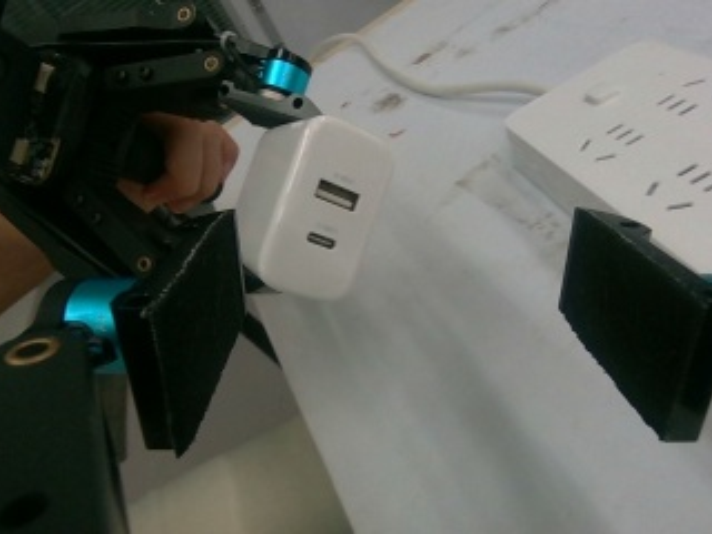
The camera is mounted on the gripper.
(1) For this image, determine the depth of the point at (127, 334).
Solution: about 2.8 in
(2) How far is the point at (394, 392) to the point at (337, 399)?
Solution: about 1.1 in
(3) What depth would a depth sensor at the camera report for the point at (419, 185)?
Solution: about 11.8 in
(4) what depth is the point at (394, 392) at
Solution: about 8.3 in
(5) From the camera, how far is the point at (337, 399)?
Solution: about 8.7 in
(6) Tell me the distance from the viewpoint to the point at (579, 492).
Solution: about 6.0 in
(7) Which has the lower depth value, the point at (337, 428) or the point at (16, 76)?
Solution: the point at (16, 76)
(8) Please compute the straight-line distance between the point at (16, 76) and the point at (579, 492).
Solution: about 9.0 in
